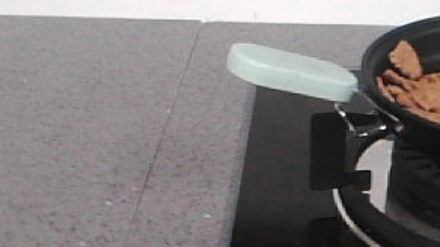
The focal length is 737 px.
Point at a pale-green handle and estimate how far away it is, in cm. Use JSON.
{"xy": [291, 72], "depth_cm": 33.6}
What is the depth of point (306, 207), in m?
0.441
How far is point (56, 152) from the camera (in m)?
0.498
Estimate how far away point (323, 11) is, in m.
0.674
